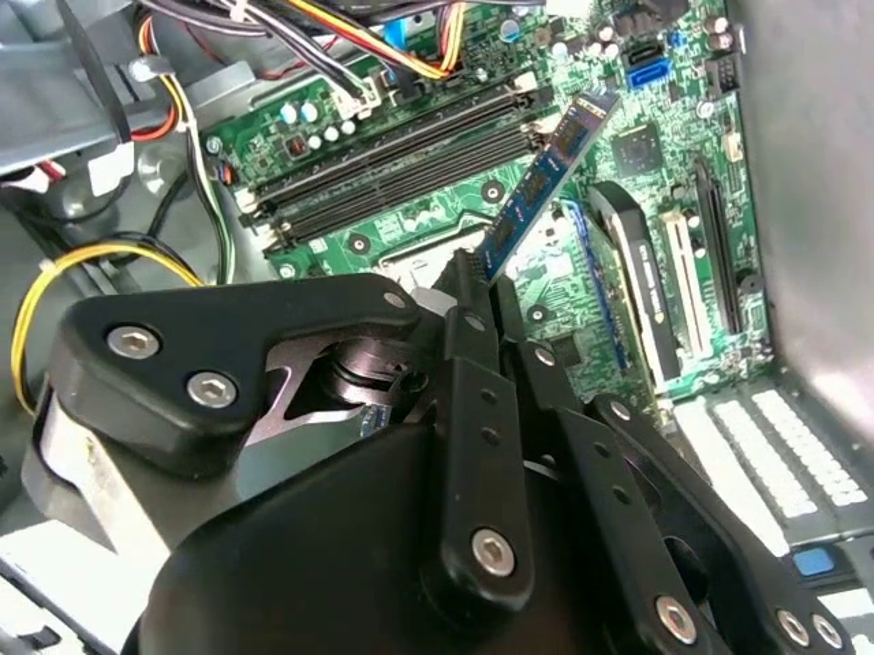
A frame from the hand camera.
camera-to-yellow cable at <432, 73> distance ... 0.218m
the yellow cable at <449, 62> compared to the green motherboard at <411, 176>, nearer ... The yellow cable
